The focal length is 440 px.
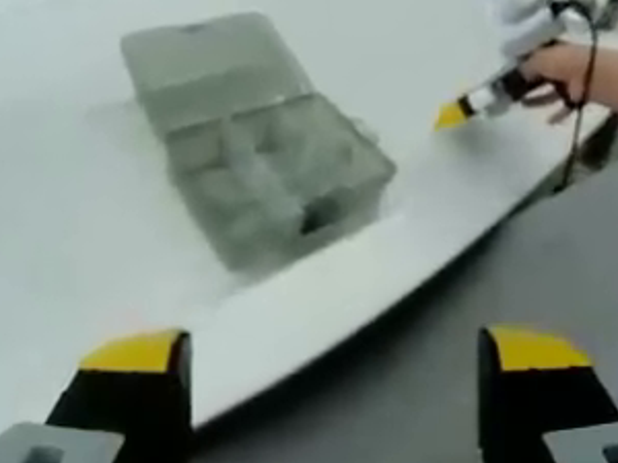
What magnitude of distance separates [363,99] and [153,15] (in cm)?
30.9

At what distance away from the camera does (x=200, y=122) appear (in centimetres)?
35.9

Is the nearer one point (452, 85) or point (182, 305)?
point (182, 305)

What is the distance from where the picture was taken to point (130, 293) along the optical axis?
0.984 ft

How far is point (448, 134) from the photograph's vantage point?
498 millimetres

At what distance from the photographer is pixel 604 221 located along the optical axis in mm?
292

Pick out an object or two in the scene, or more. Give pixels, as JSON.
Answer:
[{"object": "clear compartmented fixture box", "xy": [266, 161]}]

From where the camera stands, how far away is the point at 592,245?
11.26 inches

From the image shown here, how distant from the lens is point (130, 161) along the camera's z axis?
368 mm

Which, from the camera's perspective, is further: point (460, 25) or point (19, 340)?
point (460, 25)

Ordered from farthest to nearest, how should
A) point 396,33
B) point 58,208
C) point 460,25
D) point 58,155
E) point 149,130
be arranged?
point 460,25 > point 396,33 > point 149,130 > point 58,155 > point 58,208

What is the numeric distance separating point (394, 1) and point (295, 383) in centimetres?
69.7

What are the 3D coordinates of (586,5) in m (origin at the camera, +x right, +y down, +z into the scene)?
(0.818, -0.622, 0.965)

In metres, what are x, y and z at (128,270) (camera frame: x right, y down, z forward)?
(-0.134, 0.034, 0.310)

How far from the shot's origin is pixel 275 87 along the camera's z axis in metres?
0.405

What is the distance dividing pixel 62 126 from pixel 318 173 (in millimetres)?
254

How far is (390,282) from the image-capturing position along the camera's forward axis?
0.357 meters

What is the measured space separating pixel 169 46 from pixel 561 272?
0.396 m
